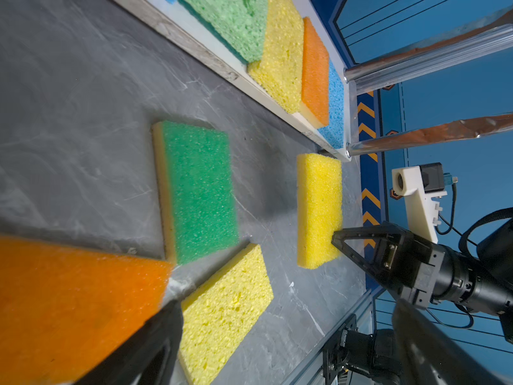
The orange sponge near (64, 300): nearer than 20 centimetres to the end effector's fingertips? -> Yes
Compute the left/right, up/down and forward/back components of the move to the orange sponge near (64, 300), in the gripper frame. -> Left: 12.8 centimetres, down: 2.2 centimetres, forward: 2.4 centimetres
